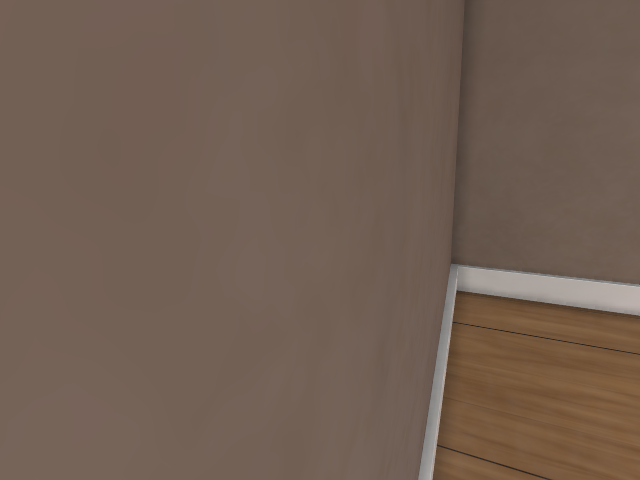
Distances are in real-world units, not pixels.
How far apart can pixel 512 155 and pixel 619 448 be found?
0.732 metres

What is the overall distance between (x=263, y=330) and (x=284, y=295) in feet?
0.051

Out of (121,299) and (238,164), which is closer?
(121,299)

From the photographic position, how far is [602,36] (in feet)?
2.256

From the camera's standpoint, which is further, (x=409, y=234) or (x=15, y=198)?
(x=409, y=234)

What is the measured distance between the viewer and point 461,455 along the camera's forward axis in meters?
0.868

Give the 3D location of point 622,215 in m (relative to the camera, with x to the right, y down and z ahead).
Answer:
(0.766, -0.062, 0.893)

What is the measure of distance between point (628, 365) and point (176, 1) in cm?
129.3

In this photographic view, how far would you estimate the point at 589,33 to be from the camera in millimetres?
692

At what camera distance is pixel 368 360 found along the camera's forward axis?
247 mm

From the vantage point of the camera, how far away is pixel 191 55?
0.075 metres

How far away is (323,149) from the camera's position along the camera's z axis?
14.3 cm

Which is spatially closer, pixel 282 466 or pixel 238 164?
pixel 238 164

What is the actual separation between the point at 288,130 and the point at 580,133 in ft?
3.098

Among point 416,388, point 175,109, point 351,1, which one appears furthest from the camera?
point 416,388

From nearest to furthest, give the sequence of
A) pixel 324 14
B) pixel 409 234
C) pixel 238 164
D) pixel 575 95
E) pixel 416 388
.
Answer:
1. pixel 238 164
2. pixel 324 14
3. pixel 409 234
4. pixel 416 388
5. pixel 575 95

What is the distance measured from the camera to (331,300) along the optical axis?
16.8 centimetres

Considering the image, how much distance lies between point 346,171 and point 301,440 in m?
0.122

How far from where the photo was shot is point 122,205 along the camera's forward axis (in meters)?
0.064

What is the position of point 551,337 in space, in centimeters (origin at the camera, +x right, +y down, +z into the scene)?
(69.2, 29.2, 105.5)

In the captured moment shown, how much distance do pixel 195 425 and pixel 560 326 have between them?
4.162ft

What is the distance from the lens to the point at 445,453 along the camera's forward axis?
2.881ft

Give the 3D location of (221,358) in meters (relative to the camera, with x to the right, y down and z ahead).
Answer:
(-0.026, 0.032, 0.095)
